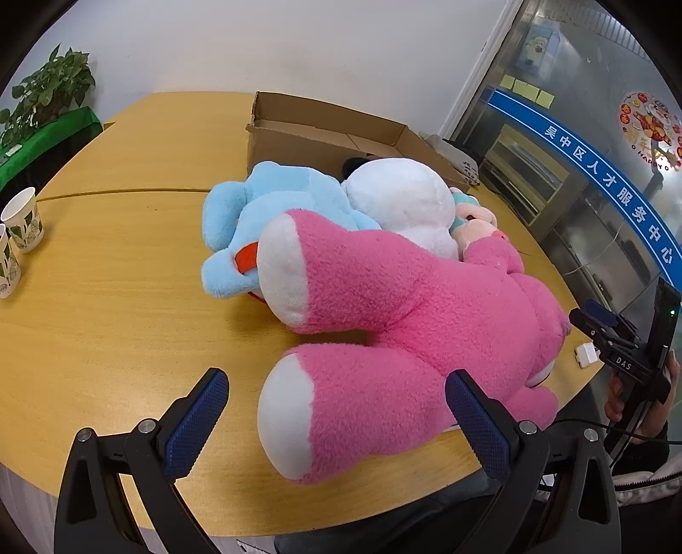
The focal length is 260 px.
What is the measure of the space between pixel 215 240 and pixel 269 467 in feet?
0.64

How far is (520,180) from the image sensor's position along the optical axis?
801 millimetres

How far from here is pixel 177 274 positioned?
0.24m

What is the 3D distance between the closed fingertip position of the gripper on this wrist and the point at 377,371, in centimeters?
2.7

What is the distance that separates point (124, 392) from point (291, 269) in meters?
0.18

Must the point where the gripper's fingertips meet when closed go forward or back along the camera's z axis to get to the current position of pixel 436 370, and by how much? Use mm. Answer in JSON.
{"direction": "forward", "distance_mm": 31}

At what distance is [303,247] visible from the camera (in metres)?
0.14

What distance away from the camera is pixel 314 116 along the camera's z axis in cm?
58.2

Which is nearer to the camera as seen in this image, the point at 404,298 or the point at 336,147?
the point at 404,298

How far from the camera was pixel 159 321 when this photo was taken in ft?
0.68

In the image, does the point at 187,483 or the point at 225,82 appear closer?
the point at 187,483

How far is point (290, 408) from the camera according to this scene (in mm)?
115

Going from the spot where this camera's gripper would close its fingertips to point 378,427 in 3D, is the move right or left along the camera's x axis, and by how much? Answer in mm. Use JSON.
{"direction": "right", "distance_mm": 22}

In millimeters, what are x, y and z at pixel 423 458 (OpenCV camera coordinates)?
(81, 156, 203)

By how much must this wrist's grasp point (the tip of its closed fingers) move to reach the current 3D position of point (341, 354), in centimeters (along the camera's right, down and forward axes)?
(0.3, -0.1, 1.2)

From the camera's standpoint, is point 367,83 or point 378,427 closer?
point 378,427

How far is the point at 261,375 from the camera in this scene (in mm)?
213

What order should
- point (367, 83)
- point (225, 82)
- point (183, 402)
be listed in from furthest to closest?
1. point (367, 83)
2. point (225, 82)
3. point (183, 402)

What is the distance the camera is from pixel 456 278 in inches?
7.31

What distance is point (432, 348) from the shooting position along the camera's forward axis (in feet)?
0.54

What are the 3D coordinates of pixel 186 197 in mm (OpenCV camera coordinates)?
(-221, -142, 323)

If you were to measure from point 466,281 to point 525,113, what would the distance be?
112.9cm

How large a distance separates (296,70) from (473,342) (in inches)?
43.50

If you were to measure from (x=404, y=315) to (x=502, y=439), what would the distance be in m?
0.12

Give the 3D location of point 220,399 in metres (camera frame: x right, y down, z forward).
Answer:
(-0.051, 0.047, 0.101)

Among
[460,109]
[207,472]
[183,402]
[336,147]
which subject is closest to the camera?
[183,402]

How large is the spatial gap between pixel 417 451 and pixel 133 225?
422mm
